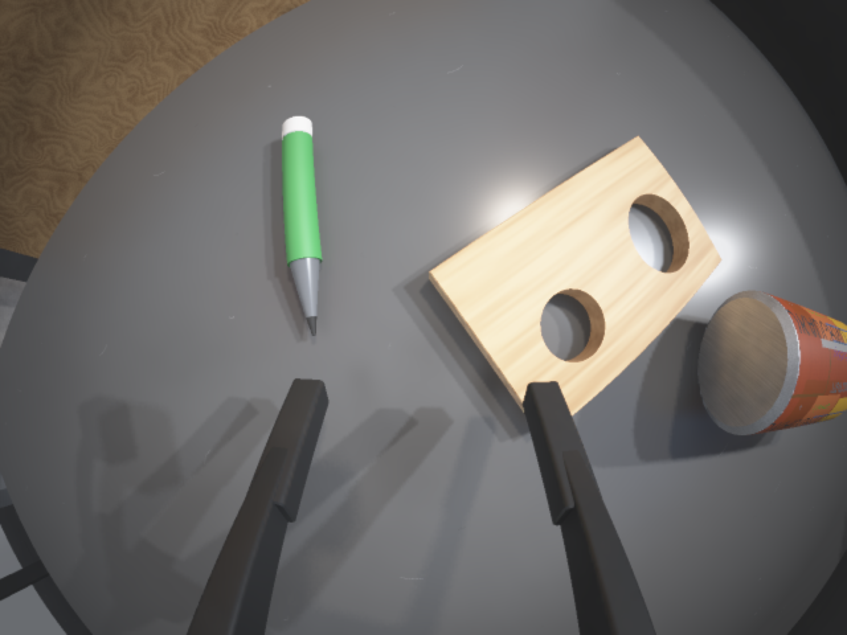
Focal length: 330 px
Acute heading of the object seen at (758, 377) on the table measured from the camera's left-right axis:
7 deg
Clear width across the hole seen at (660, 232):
4.0 centimeters
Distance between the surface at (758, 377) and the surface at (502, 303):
12.0 centimeters
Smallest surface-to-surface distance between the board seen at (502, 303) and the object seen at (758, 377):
1.4 centimeters
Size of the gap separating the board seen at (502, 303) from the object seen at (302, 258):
4.5 centimeters
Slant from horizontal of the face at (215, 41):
90 deg
